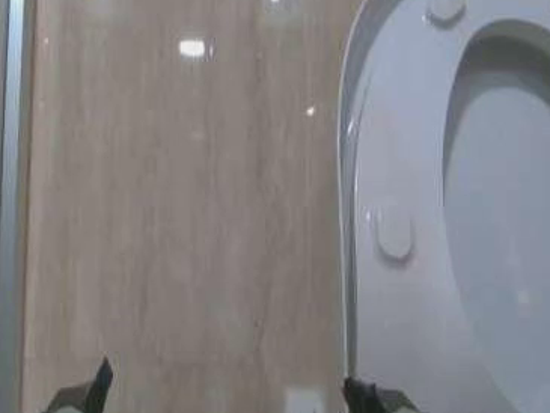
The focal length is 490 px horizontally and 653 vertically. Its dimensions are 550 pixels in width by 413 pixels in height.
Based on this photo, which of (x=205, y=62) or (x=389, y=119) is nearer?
(x=389, y=119)

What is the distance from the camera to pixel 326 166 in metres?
0.769

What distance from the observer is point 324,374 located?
0.713 meters

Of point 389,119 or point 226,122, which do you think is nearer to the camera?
point 389,119

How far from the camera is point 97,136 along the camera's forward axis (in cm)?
71.5

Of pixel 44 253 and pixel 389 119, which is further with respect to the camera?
pixel 44 253

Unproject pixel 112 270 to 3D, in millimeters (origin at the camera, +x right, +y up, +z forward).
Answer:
(-239, -70, 683)

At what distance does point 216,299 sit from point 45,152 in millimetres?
305

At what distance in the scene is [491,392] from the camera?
0.406 metres

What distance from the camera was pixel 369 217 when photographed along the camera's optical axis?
1.410ft

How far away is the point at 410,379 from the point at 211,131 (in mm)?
445

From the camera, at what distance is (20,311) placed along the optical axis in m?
0.651

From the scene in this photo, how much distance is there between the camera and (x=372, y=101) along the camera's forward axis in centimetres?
48.3

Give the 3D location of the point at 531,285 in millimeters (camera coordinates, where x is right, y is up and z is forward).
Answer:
(243, -58, 502)

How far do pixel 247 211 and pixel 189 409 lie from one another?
0.231m

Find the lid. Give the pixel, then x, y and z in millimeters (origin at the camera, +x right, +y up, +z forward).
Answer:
[401, 95], at (117, 78, 489)

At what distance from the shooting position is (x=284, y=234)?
2.409 ft

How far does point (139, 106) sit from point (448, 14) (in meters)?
0.437
